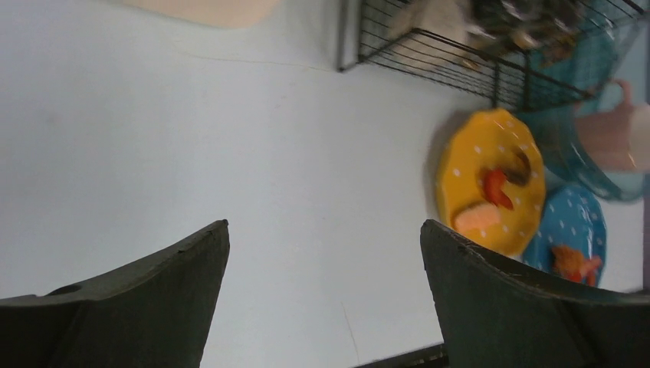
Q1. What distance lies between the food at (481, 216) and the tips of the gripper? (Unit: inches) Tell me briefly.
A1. My estimate: 12.8 inches.

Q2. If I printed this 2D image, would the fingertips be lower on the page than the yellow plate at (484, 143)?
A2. Yes.

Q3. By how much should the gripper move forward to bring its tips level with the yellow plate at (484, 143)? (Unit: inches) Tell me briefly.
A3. Around 9.1 inches to go.

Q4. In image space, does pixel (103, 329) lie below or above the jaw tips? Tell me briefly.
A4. In the image, pixel (103, 329) is below the jaw tips.

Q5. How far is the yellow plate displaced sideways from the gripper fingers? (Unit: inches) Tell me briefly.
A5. Maybe 8.0 inches right.

